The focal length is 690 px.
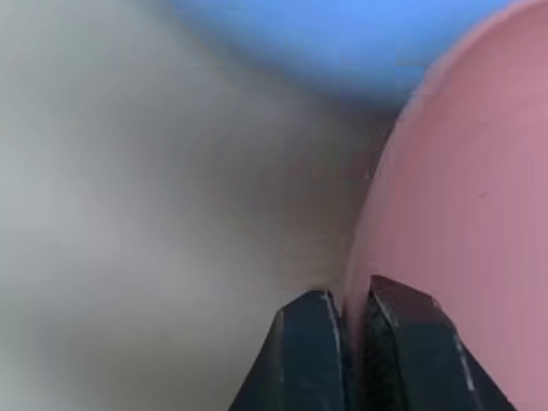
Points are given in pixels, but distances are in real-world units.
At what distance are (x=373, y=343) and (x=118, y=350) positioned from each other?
2.85 inches

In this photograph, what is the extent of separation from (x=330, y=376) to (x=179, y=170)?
9.7cm

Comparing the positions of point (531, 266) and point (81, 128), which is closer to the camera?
point (531, 266)

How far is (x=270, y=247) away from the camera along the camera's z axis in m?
0.156

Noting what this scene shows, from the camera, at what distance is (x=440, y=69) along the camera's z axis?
0.126 metres

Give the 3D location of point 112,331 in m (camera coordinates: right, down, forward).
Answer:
(-0.033, 0.026, 0.140)

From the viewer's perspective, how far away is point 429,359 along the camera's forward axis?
0.071 m

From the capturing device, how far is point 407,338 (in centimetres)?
7.3

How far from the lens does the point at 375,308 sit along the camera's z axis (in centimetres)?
8.4

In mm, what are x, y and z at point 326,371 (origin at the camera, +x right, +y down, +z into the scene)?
(6, 17, 71)

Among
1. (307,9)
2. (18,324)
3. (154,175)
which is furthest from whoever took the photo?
(307,9)

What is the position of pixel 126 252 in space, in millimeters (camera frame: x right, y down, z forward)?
(-31, 10, 149)

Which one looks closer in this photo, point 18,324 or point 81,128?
point 18,324

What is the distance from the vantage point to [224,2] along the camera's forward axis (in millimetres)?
177

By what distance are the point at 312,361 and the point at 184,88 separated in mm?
110

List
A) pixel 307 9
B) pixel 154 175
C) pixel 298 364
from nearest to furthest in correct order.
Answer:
pixel 298 364 → pixel 154 175 → pixel 307 9

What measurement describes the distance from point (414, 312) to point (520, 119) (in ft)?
0.267

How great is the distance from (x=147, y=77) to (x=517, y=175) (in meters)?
0.087

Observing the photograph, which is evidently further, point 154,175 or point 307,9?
point 307,9

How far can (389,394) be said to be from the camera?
2.81 inches

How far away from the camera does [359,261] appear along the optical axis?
0.095 meters

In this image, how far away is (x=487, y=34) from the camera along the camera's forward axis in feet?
0.446

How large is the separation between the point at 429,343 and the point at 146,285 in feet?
0.279
